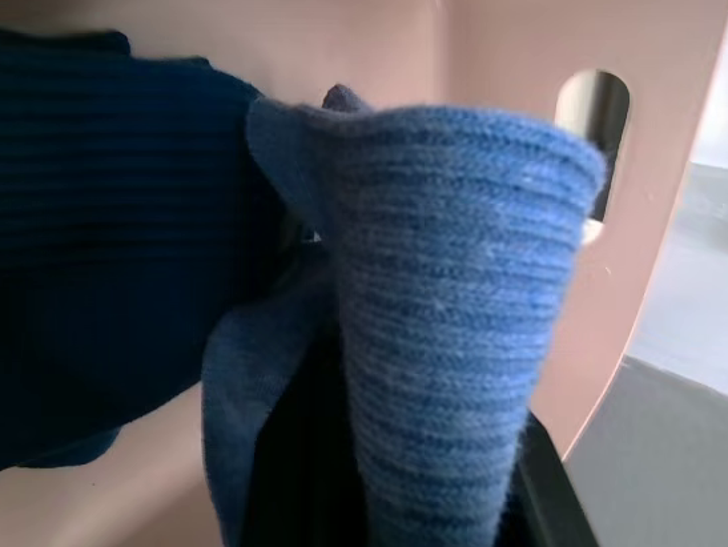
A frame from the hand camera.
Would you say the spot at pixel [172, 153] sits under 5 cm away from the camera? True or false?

False.

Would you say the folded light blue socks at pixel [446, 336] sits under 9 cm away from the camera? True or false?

True.

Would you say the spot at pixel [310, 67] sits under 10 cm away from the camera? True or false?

False.

